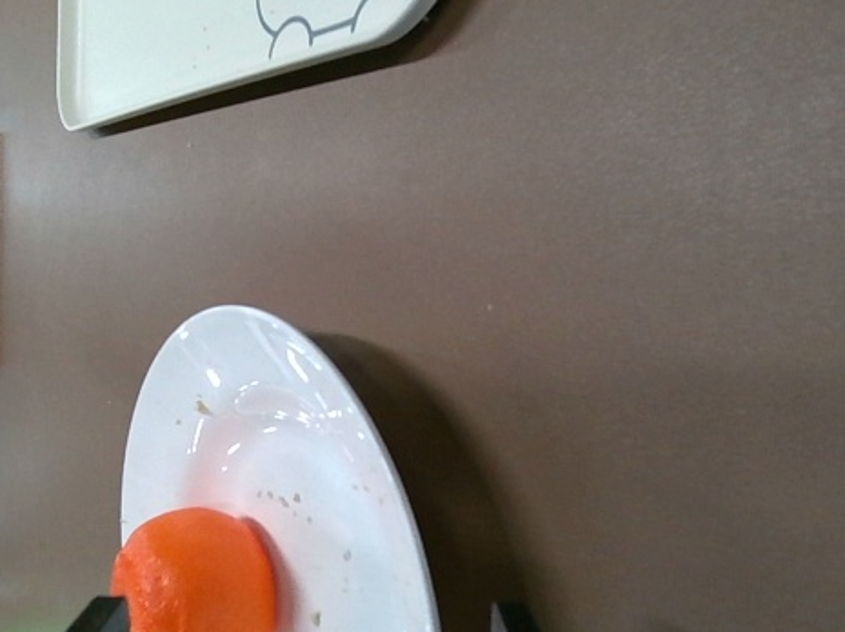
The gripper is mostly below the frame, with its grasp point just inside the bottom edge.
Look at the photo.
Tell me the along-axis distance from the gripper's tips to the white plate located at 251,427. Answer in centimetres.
approximately 13.6 centimetres

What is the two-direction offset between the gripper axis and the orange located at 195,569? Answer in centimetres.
5.3 centimetres to the left, 3.1 centimetres down

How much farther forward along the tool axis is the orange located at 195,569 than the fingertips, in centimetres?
approximately 10.7 centimetres

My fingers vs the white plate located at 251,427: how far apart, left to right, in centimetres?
3.5 centimetres to the left

